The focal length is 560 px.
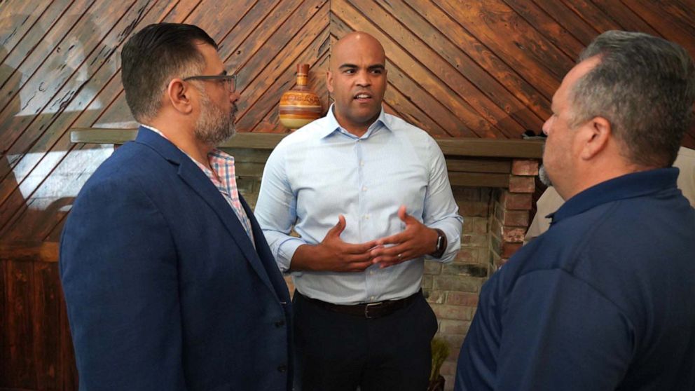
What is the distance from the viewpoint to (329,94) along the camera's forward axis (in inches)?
120

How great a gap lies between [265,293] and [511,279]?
677 millimetres

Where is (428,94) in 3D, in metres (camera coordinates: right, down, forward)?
(0.43, -0.54, 3.00)

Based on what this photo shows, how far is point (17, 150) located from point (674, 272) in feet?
11.9

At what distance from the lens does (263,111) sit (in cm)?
312

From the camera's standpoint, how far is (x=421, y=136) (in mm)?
2170

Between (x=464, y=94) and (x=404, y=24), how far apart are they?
493mm

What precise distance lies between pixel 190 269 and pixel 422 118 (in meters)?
2.01

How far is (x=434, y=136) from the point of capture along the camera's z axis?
294 centimetres

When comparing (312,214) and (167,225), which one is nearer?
(167,225)

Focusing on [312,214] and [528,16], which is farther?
[528,16]

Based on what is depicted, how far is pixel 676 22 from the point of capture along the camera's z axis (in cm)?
283

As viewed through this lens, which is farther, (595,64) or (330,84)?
(330,84)

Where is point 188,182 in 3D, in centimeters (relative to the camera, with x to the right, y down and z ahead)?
(-37, -3, 130)

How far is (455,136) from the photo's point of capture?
9.87 feet

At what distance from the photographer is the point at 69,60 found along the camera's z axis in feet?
10.8

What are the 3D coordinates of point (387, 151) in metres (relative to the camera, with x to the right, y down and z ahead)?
(0.15, -0.17, 2.09)

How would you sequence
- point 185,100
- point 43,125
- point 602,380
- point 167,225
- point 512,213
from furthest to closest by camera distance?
point 43,125 > point 512,213 > point 185,100 > point 167,225 > point 602,380

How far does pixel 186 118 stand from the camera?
1.41 metres

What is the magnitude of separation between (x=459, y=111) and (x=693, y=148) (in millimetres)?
1190

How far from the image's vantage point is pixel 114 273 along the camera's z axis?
1.11 meters

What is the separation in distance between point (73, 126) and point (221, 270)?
250 cm

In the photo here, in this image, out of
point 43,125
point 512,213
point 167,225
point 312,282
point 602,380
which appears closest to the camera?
point 602,380
